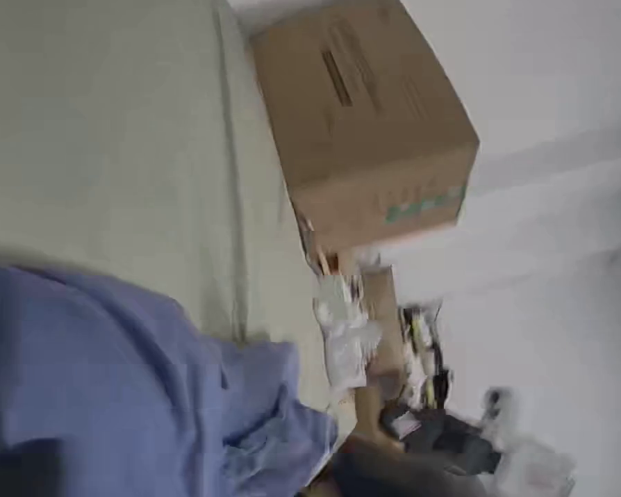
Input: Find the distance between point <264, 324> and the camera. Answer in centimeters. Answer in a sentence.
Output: It's roughly 47 centimeters from the lens.
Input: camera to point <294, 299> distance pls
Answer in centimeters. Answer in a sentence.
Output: That's 70 centimeters.
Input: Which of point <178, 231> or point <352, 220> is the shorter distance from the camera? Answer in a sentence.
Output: That would be point <178, 231>.
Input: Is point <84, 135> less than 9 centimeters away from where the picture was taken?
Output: No
